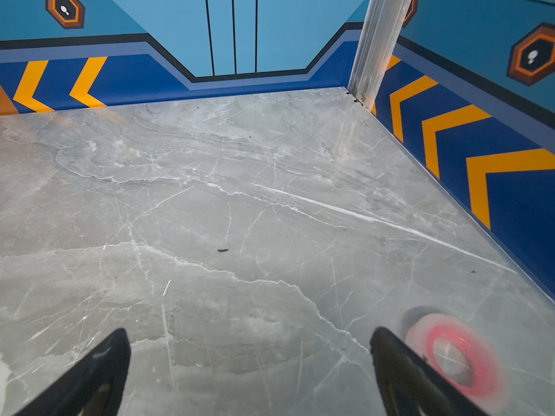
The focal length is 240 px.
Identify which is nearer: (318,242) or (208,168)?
(318,242)

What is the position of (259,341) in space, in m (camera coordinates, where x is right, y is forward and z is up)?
(-0.013, 0.165, -0.084)

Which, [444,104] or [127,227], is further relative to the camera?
[444,104]

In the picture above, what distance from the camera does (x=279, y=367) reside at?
15.7cm

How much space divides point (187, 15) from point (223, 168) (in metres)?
0.225

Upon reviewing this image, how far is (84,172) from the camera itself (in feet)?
0.836

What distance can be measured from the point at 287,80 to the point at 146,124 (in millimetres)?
246

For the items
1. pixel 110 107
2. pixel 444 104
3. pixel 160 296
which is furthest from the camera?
pixel 110 107

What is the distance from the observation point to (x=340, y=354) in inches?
6.50

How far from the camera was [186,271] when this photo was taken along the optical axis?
0.192m

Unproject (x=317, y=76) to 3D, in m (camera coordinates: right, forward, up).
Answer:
(0.068, 0.436, 0.218)

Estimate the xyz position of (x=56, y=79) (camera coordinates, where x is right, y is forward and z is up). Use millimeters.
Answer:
(-328, 324, 179)

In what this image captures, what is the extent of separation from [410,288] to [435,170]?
219 millimetres

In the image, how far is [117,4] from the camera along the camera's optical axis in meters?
0.293

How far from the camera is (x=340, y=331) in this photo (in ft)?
0.571

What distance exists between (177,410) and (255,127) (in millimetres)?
289

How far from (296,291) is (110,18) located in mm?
396

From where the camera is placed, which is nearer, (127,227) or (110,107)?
(127,227)

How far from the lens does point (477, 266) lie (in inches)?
8.47

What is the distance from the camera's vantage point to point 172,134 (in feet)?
1.021

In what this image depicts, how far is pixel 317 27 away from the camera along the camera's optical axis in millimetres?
382

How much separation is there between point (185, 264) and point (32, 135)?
30.6 centimetres

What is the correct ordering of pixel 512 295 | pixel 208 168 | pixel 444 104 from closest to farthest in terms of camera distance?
pixel 512 295 < pixel 208 168 < pixel 444 104
